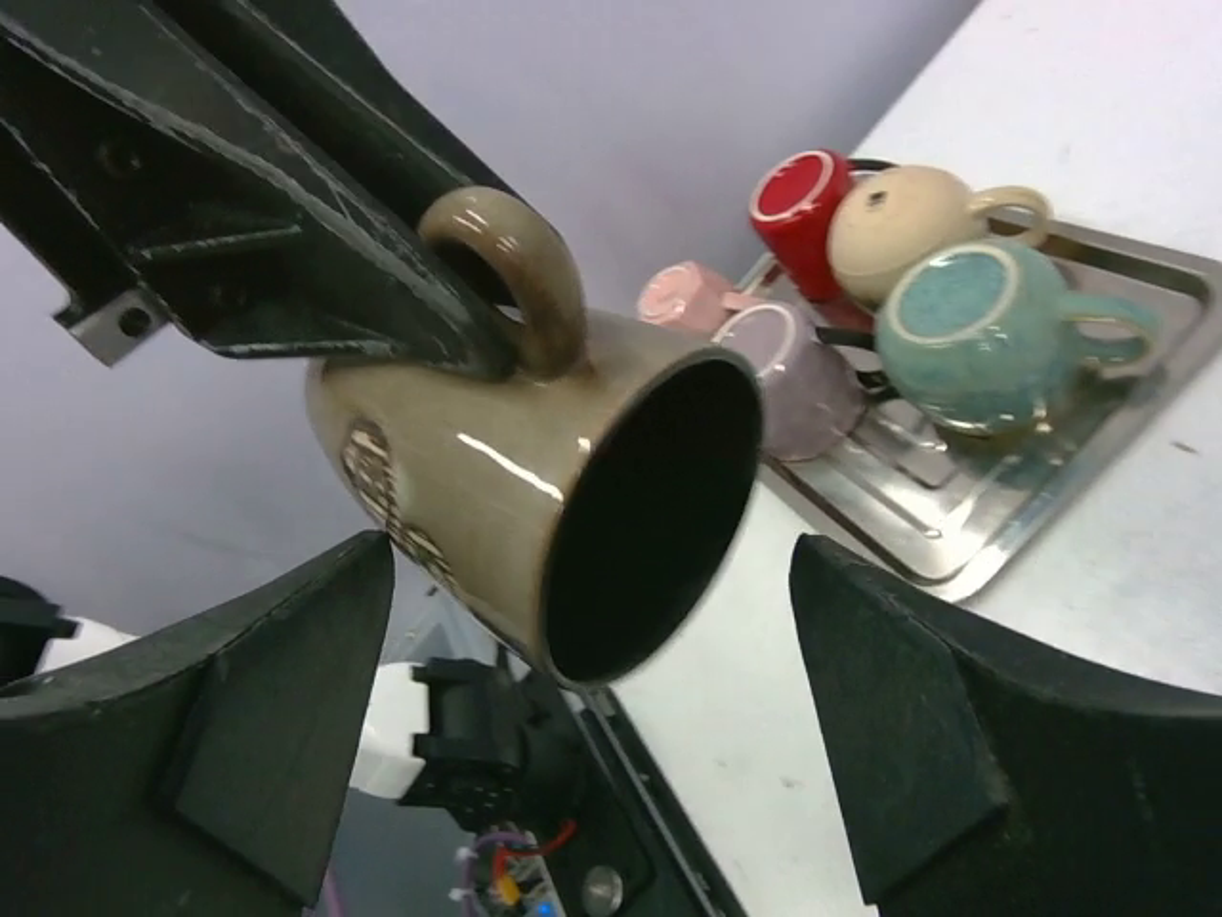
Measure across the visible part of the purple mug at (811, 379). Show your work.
True span ≈ 10.6 cm
Edge pixels: (776, 303), (840, 440)
Span in pixels = sqrt((840 - 776)^2 + (440 - 303)^2) = 151 px
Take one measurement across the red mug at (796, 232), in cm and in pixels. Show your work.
True span ≈ 9.6 cm
Edge pixels: (791, 277), (806, 151)
Span in pixels = sqrt((806 - 791)^2 + (277 - 151)^2) = 127 px
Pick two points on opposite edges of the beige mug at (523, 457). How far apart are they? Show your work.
True span ≈ 5.5 cm
Edge pixels: (434, 576), (629, 318)
Span in pixels = sqrt((629 - 434)^2 + (576 - 318)^2) = 323 px
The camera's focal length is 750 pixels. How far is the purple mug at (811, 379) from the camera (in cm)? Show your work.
Depth = focal length * true span / span in pixels = 750 * 10.6 / 151 = 52.6 cm
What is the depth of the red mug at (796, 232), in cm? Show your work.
Depth = focal length * true span / span in pixels = 750 * 9.6 / 127 = 56.7 cm
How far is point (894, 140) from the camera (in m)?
0.657
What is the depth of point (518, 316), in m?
0.116
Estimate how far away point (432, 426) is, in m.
0.124
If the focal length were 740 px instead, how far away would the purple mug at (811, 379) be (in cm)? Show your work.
Depth = focal length * true span / span in pixels = 740 * 10.6 / 151 = 51.9 cm
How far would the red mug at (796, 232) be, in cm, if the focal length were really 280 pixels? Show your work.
Depth = focal length * true span / span in pixels = 280 * 9.6 / 127 = 21.2 cm
